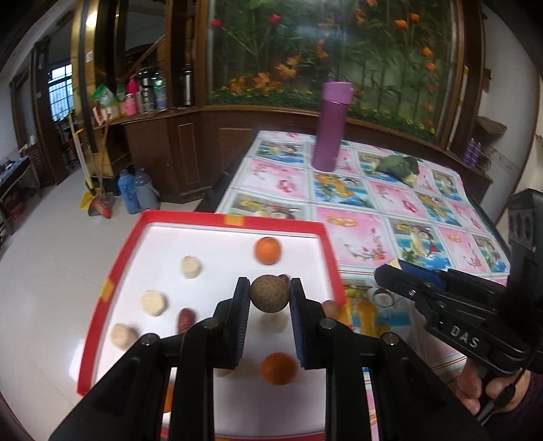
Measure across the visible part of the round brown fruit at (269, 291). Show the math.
True size ≈ 2.3 cm
Endpoints: (269, 274), (269, 313)
Apparent size = 313 − 274 = 39 px
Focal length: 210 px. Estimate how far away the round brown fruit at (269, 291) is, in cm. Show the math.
Distance = focal length × true size ÷ apparent size = 210 × 2.3 ÷ 39 = 12.4 cm
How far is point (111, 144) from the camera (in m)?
1.37
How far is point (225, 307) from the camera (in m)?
0.09
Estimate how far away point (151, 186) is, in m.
1.35
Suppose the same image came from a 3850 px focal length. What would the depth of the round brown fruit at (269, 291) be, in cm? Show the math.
Distance = focal length × true size ÷ apparent size = 3850 × 2.3 ÷ 39 = 227.1 cm
